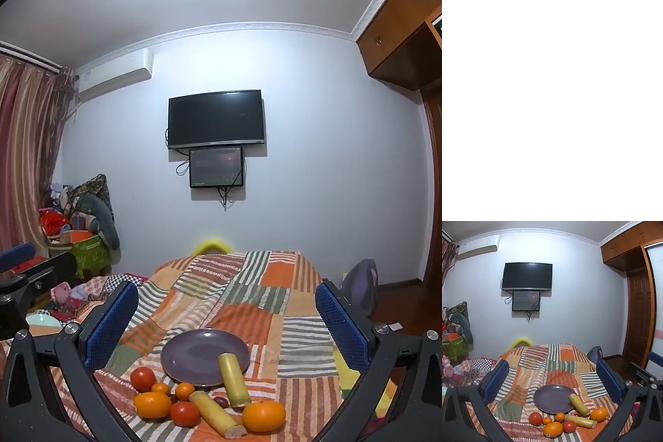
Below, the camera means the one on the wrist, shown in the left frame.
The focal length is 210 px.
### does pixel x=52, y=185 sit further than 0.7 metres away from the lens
Yes

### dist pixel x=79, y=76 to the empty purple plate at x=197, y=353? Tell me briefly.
The distance from pixel x=79, y=76 to the empty purple plate at x=197, y=353 is 2.75 metres.

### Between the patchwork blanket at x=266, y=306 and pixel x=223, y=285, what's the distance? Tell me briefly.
The distance of the patchwork blanket at x=266, y=306 from pixel x=223, y=285 is about 0.19 metres.

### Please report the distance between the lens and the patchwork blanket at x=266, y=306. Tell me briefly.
The distance between the lens and the patchwork blanket at x=266, y=306 is 0.60 metres.

